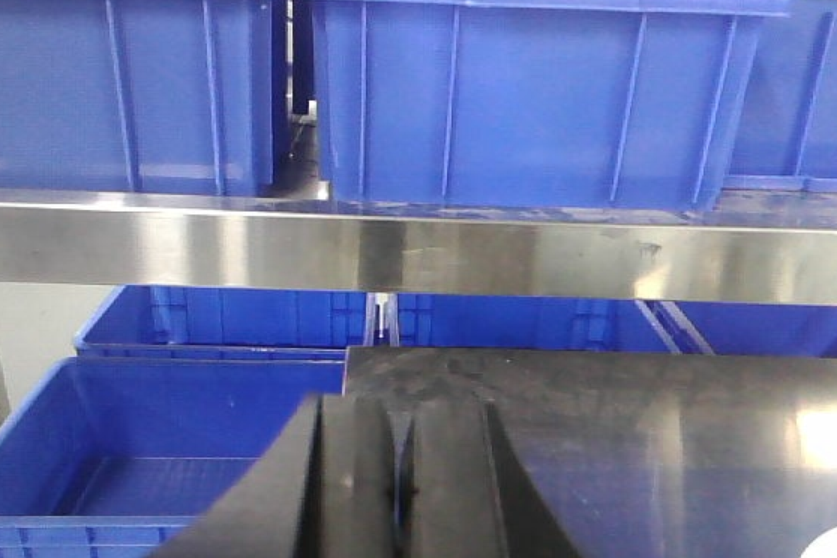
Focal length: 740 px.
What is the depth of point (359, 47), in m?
0.538
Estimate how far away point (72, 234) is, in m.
0.527
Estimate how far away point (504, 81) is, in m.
0.550
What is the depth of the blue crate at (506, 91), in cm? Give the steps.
Real size ≈ 32.1 cm
Endpoints: (317, 83), (739, 102)
Size in pixels = √((739 - 317)² + (102 - 83)²) = 422 px
Distance = focal length × real size / size in pixels = 740 × 32.1 / 422 = 56.3 cm
